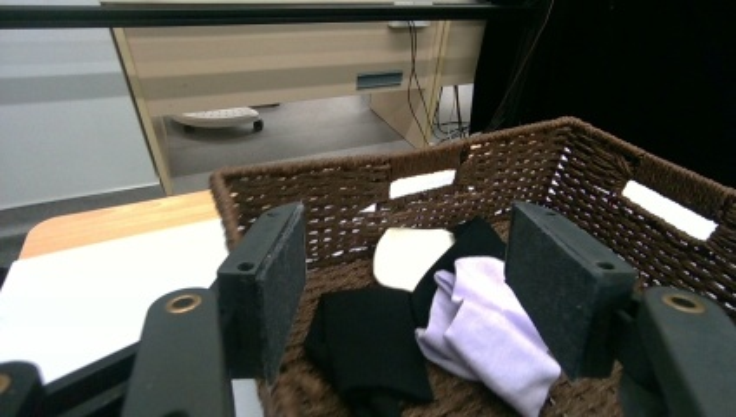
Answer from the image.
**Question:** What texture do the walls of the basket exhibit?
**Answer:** The walls of the basket have a woven texture with small gaps.

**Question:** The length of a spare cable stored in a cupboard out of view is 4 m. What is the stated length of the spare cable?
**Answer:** 4 m

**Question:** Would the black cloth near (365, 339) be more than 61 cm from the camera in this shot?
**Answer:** no

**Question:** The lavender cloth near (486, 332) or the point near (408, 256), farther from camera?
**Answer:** My answer is the point near (408, 256).

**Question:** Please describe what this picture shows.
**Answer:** The picture shows a robotic gripper positioned over a brown container holding several soft-looking items, with office-style furniture in the background.

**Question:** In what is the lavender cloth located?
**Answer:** In the brown basket

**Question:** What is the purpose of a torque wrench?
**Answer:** A torque wrench is used to tighten a fastener to a specified torque.

